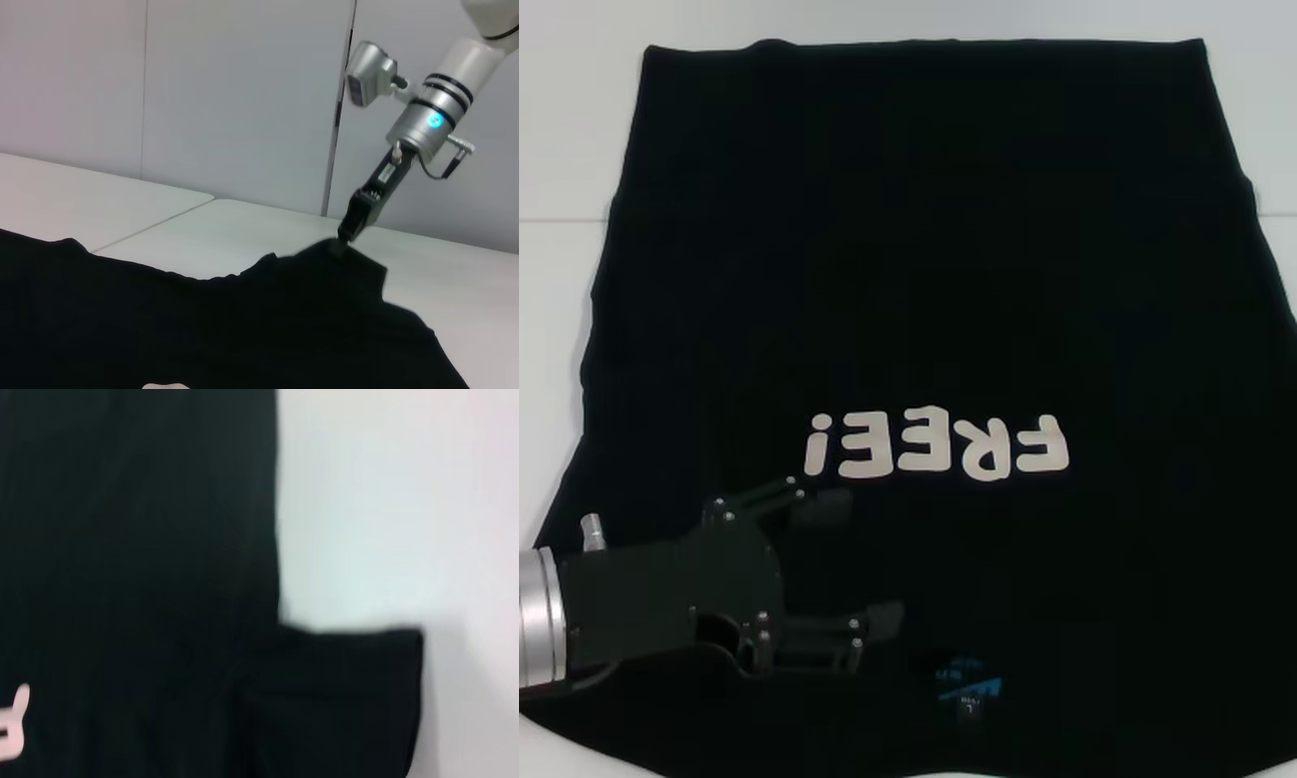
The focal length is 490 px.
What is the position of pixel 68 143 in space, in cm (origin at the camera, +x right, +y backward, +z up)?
(-38.0, -102.0, 11.2)

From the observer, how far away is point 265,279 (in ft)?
1.731

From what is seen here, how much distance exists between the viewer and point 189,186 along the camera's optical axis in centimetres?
94.4

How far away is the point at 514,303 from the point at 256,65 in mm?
532

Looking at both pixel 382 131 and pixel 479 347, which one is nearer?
pixel 479 347

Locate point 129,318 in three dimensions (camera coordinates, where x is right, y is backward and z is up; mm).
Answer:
(-111, -441, -107)

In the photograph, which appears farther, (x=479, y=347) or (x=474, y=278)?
(x=474, y=278)

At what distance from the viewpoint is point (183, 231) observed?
2.287ft

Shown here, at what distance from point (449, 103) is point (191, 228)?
0.385 m

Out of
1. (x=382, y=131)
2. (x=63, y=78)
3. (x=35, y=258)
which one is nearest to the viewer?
(x=35, y=258)

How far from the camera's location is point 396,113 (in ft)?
2.568

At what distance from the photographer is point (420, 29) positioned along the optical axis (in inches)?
29.43

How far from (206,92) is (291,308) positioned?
52.0 centimetres

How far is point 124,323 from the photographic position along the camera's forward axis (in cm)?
43.3

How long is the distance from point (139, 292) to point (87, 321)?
67 millimetres

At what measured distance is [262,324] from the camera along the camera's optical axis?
445mm

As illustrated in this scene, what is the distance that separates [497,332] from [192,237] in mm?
384

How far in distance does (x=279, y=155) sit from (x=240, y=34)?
0.707 feet

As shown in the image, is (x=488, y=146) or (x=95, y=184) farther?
(x=95, y=184)

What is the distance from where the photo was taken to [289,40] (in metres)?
0.816

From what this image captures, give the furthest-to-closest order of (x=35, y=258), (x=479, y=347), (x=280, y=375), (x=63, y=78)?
(x=63, y=78)
(x=35, y=258)
(x=479, y=347)
(x=280, y=375)

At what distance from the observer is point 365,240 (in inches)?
29.38

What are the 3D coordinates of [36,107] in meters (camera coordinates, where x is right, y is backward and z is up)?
(-0.449, -1.027, 0.186)
